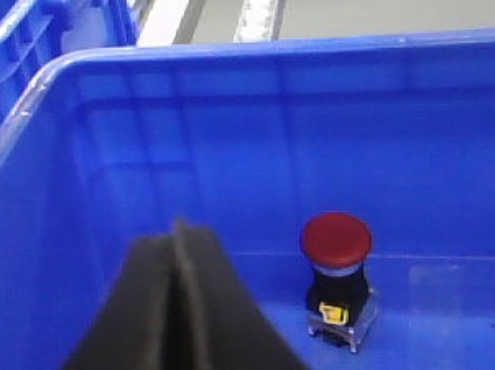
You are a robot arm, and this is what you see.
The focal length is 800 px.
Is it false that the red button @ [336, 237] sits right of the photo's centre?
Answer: no
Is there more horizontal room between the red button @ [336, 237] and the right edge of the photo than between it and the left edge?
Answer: no
